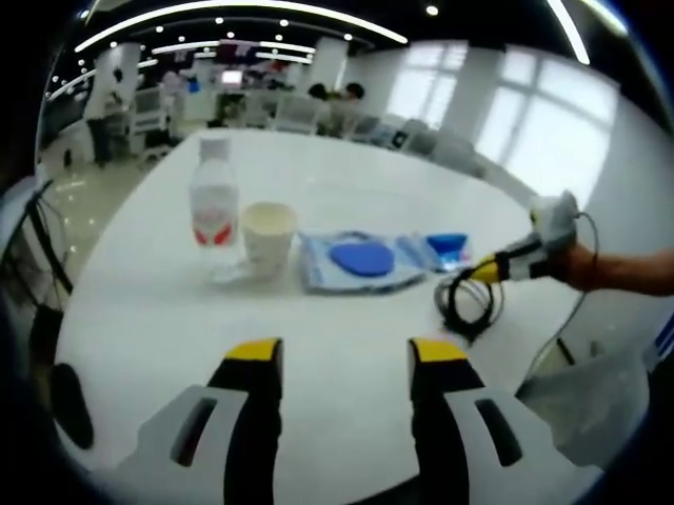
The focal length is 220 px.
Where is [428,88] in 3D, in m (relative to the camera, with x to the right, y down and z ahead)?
(1.393, -2.661, 2.844)

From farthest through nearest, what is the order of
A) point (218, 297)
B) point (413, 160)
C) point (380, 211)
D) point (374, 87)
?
point (374, 87) > point (413, 160) > point (380, 211) > point (218, 297)

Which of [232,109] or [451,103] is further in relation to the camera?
[232,109]

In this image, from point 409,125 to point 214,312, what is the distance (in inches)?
119.79

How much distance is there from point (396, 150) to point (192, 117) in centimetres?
400.0

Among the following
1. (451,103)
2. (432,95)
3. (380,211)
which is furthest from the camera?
(432,95)

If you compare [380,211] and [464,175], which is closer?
[380,211]

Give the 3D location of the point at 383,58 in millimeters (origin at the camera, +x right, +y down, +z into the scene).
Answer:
(904, -4367, 3700)

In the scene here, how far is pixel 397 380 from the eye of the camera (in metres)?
0.21

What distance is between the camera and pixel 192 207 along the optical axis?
179 mm

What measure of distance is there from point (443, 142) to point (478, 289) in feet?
4.58

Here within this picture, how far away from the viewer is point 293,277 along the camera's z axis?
0.963 ft

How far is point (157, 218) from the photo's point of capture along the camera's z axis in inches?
11.58

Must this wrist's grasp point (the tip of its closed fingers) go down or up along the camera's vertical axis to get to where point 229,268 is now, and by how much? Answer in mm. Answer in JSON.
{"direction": "up", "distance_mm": 24}

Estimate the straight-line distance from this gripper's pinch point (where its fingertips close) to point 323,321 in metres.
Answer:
0.14

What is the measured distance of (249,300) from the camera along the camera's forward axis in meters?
0.24

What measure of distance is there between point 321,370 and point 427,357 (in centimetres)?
15.2

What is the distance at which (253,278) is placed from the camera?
271 mm

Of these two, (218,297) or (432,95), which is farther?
(432,95)

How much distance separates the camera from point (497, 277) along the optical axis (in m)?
0.27

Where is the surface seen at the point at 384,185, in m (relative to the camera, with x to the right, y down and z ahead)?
(0.126, -0.195, 0.670)

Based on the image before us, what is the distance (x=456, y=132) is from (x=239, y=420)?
3398 mm

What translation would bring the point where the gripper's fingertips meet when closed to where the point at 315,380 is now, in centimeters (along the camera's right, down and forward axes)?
(-2.6, 8.0, 6.9)

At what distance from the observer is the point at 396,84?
138.72 inches

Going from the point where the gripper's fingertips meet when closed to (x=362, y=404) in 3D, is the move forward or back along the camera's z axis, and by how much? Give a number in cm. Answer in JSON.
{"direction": "forward", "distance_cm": 5.9}

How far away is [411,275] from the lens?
0.34m

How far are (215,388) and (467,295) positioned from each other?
0.41 metres
